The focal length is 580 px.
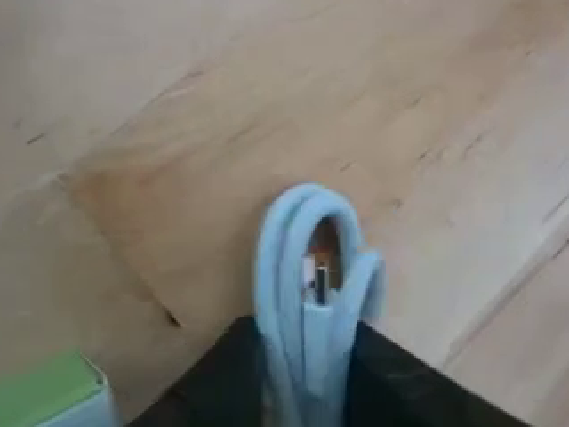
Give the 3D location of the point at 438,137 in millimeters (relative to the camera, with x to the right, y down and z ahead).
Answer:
(29, -14, 114)

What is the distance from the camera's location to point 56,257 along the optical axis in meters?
0.078

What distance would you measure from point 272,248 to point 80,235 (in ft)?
0.103

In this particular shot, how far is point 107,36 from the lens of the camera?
0.076 m

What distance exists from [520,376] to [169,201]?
0.107 metres

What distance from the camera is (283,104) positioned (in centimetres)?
9.3

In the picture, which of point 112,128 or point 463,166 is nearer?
point 112,128

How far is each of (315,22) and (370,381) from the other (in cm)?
5.6

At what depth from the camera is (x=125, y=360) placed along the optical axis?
86mm

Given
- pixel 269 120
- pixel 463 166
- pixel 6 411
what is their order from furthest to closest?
pixel 463 166 > pixel 269 120 > pixel 6 411

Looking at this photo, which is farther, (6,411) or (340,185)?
(340,185)

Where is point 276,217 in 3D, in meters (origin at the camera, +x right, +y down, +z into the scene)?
(-0.002, 0.001, 0.095)

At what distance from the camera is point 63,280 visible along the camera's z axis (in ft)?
0.258

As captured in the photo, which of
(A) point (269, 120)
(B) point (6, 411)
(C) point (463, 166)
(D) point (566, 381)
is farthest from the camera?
(D) point (566, 381)

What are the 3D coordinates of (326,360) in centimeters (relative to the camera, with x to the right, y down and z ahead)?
(0.7, 2.5, 9.7)

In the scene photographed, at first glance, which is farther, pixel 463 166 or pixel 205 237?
pixel 463 166

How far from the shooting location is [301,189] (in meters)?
0.098

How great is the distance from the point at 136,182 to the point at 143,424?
0.113ft

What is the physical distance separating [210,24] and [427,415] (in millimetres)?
60

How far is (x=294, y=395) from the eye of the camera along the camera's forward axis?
98mm

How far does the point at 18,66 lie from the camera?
71mm

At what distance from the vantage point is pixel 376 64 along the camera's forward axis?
102mm

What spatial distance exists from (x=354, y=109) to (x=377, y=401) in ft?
0.163
